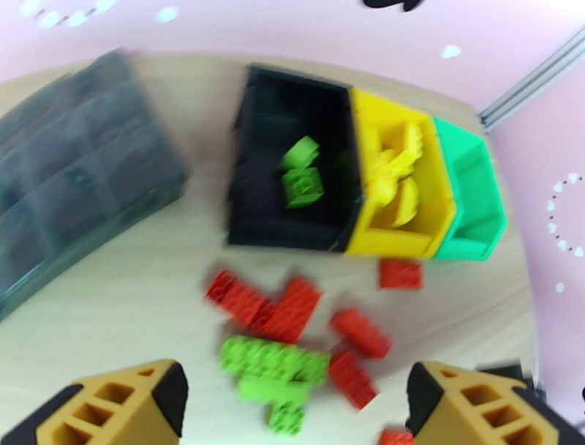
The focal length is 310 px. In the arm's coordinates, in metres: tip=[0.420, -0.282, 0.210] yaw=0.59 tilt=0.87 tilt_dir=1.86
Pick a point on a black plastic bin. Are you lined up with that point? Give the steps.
Black plastic bin: at (241, 182)
Spot straight below the gripper: (228, 349)
Offset right in the picture ≈ -0.003 m
Offset up in the picture ≈ 0.132 m
Picture right, in the arm's axes = (cos(yaw), sin(yaw)) = (cos(0.59), sin(0.59)) = (0.831, 0.556)
Picture up, in the arm's axes = (-sin(yaw), cos(yaw)) = (-0.556, 0.831)
Move = offset right × picture right + offset up × picture up = -0.003 × (0.831, 0.556) + 0.132 × (-0.556, 0.831) = (-0.076, 0.108) m
New position = tip + move = (0.420, -0.282) + (-0.076, 0.108) = (0.344, -0.174) m
Length of the move = √((-0.076)² + 0.108²) = 0.132 m
Lined up (within 0.02 m)? 0.132 ≥ 0.02, so no
